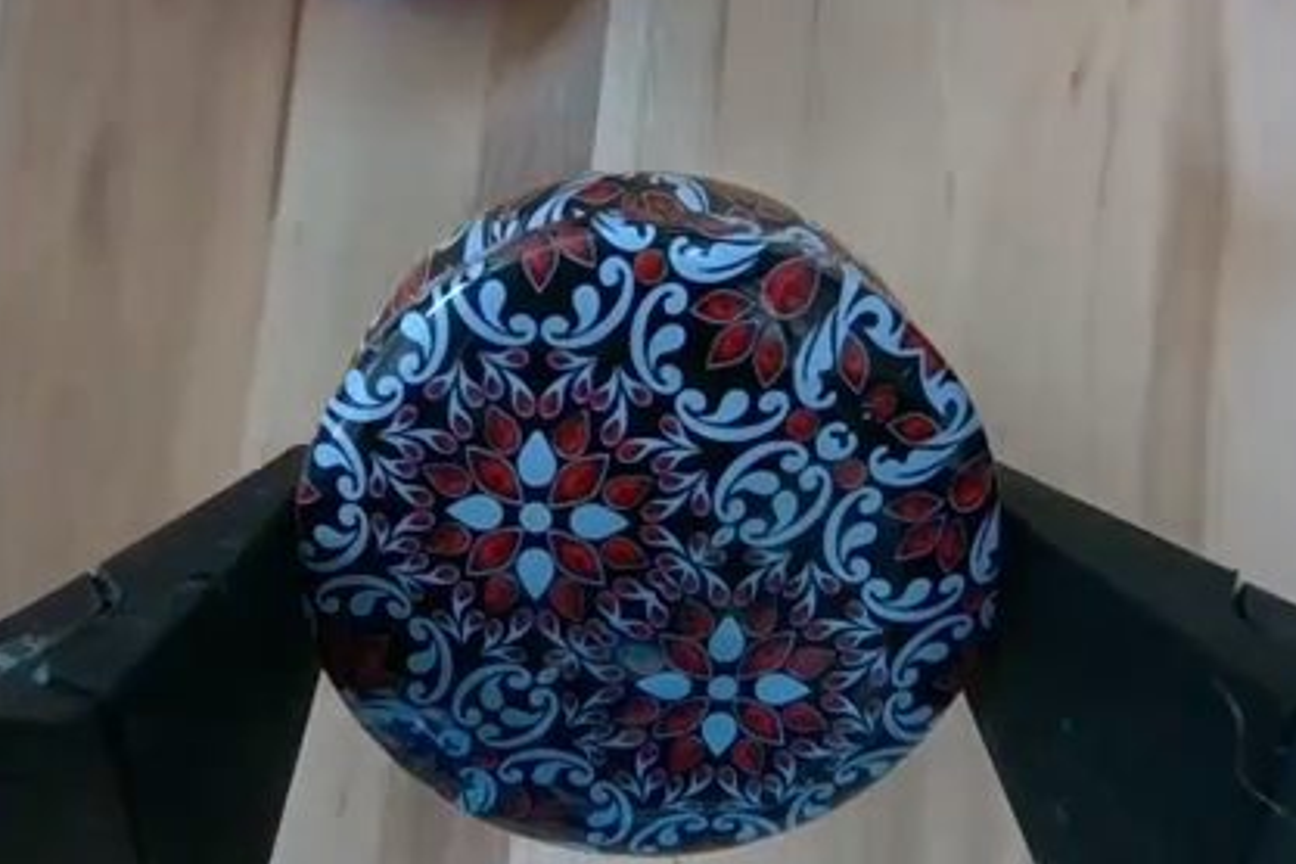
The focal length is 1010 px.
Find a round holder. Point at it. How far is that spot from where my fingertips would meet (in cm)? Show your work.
Where the fingertips would meet: at (635, 520), depth ≈ 11.0 cm
Round holder: at (644, 505), depth ≈ 8.2 cm
Forward = object depth − fingertip depth = 8.2 − 11.0 = -2.8 cm
Right of the fingertips ≈ -0.2 cm
Down from the fingertips ≈ -0.6 cm
Distance = √(forward² + right² + down²) = √((-2.8)² + (-0.2)² + (-0.6)²) = 2.9 cm
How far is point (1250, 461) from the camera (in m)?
0.141
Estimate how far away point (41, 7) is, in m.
0.135
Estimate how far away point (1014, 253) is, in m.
0.141
